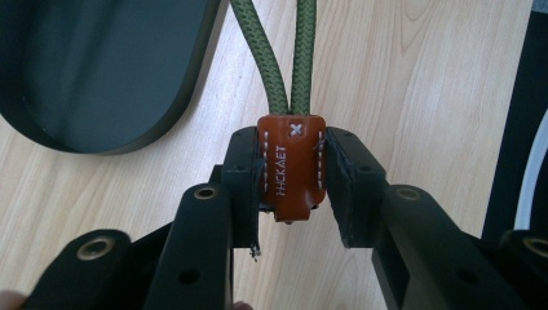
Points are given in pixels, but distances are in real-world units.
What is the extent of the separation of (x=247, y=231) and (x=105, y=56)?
0.234 m

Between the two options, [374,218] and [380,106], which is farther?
[380,106]

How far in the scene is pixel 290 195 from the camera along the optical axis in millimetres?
99

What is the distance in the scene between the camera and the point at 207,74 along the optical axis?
9.44 inches

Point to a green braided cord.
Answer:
(268, 65)

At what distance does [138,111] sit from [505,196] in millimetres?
338

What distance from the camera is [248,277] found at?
0.751ft

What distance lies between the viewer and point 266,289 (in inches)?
9.00

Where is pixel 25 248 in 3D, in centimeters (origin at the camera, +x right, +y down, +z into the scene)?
(-20.3, 7.6, 22.7)

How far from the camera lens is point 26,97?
0.769 ft

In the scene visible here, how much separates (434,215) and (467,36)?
25.1 centimetres

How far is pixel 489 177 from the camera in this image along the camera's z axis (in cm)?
23.7

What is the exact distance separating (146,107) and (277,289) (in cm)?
18.6

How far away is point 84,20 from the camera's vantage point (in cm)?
24.1

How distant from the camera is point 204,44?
0.234 m

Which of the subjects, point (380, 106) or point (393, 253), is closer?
point (393, 253)

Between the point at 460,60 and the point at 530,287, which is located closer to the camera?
the point at 530,287

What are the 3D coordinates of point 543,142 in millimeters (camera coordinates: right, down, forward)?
(250, -12, 259)
